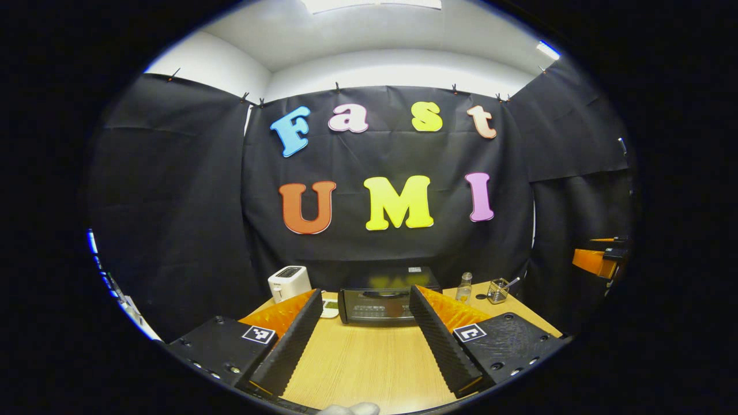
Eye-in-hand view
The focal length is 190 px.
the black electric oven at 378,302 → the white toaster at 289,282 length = 338 mm
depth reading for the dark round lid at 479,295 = 581 mm
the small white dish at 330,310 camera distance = 598 mm
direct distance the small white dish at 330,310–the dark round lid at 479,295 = 610 mm
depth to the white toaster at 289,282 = 594 mm
